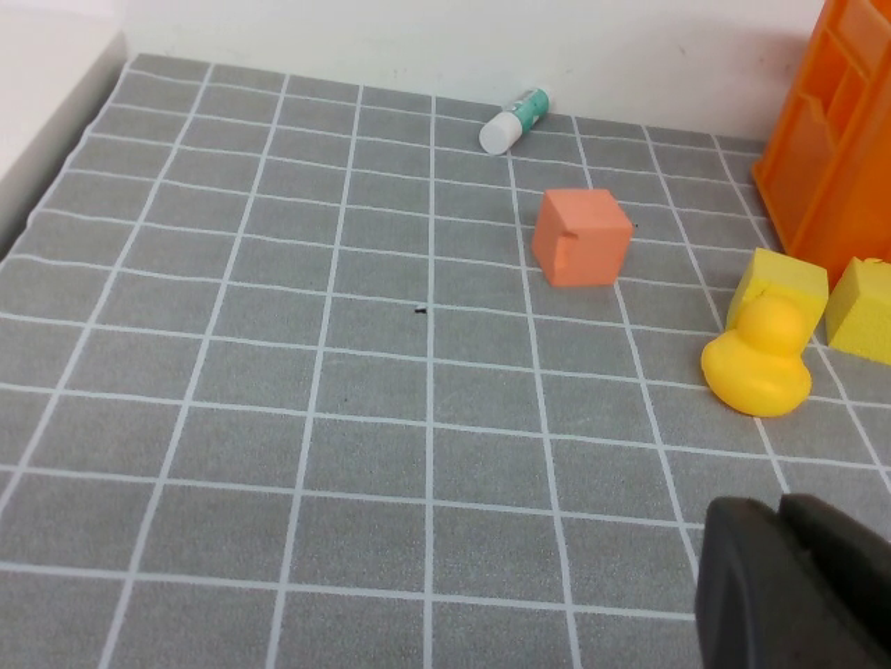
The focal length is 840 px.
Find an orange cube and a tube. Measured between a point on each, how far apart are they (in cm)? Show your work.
Orange cube: pixel (579, 236), depth ≈ 42.2 cm
Tube: pixel (513, 121), depth ≈ 53.7 cm
Offset in the image plane ≈ 9.1 cm
Depth offset = 53.7 - 42.2 = 11.5 cm
Straight-line distance = √(offset in the image plane² + depth offset²) = √(9.1² + 11.5²) = 14.7 cm
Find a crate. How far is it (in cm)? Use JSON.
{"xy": [836, 138], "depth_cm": 44.8}
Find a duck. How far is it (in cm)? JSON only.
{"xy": [759, 365], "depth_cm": 37.9}
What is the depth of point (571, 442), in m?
0.361
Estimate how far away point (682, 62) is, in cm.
57.1
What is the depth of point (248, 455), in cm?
33.2
